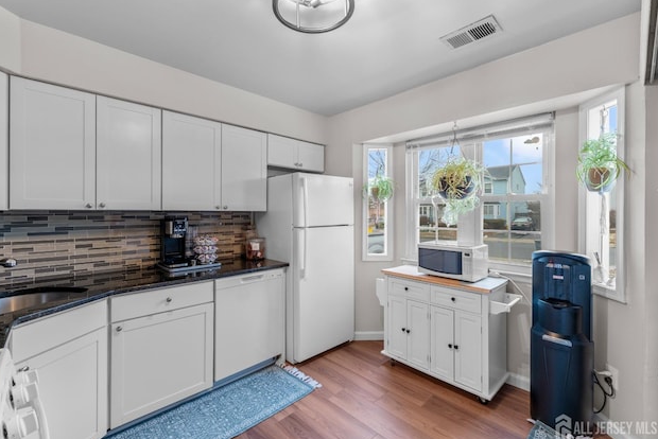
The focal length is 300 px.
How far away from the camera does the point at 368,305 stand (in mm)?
3359

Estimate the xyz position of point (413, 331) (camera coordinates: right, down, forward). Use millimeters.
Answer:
(735, 978, 2616)

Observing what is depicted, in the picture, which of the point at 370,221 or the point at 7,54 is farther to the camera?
the point at 370,221

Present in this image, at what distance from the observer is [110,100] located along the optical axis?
7.05ft

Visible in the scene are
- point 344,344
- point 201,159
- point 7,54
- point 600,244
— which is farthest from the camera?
point 344,344

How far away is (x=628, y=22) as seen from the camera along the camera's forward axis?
1.79 metres

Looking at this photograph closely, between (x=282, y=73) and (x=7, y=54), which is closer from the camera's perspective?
(x=7, y=54)

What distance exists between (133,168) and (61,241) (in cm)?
72

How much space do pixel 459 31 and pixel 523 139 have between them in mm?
1129

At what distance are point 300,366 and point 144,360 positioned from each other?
1332 millimetres

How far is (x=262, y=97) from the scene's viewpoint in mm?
3013

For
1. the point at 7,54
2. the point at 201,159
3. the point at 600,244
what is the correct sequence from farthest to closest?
the point at 201,159
the point at 600,244
the point at 7,54

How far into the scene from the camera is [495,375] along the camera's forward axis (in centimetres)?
228

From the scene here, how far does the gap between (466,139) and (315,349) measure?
97.1 inches

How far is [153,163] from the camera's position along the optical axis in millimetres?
2347

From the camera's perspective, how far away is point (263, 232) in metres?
3.15

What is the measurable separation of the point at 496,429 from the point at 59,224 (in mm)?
3334

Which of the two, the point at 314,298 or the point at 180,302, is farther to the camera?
the point at 314,298

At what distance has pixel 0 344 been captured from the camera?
110 centimetres

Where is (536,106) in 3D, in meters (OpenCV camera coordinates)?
(1.53, -0.83, 2.23)

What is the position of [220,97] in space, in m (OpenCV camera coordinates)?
(-0.98, -1.10, 2.71)

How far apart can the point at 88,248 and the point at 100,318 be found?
763 mm

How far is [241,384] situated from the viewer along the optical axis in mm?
2483
